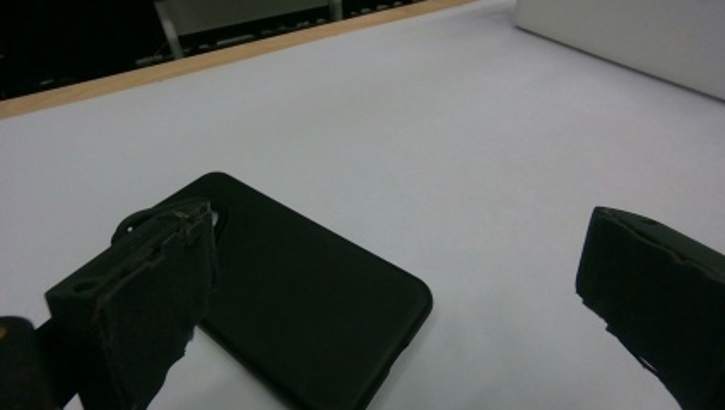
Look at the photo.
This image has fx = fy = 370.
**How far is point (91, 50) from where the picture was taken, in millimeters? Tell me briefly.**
From the viewpoint of this photo, point (91, 50) is 1426 millimeters away.

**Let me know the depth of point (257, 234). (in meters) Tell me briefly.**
The distance between the lens and point (257, 234) is 0.198 meters.

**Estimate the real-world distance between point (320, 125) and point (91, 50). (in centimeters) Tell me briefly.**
The direct distance between point (320, 125) and point (91, 50) works out to 161.7 centimeters.

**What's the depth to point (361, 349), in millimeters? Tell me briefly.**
Point (361, 349) is at a depth of 151 millimeters.

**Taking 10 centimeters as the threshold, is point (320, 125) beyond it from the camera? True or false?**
True

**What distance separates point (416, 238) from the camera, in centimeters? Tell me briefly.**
The camera is separated from point (416, 238) by 20.5 centimeters.

